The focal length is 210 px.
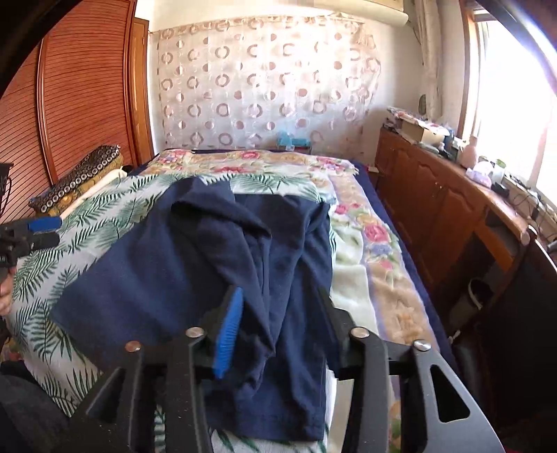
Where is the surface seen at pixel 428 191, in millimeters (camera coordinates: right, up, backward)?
(950, 296, -1103)

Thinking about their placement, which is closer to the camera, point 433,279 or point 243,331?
point 243,331

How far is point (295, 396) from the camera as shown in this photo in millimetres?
140

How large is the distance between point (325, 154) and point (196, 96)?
1405mm

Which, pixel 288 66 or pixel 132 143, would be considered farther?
pixel 288 66

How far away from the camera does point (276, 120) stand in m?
1.824

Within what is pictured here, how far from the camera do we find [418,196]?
1.212m

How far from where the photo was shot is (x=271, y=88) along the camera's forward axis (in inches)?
64.29

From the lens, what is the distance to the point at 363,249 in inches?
26.54

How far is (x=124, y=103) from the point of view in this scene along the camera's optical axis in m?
0.918

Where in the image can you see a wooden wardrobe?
[76,104]

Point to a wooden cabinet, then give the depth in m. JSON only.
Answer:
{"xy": [442, 208], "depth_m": 0.964}

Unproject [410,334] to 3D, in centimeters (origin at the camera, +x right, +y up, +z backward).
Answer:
(33.1, -23.7, -42.6)

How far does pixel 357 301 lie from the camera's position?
19.87 inches

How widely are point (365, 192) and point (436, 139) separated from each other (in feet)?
2.684

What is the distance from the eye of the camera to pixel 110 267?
214mm

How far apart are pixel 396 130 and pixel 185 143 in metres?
2.042

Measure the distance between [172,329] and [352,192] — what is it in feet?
3.387

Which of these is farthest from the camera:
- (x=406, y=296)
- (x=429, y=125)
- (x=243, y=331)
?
(x=429, y=125)

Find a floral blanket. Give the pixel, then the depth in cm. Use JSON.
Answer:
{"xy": [366, 244], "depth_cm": 70.2}
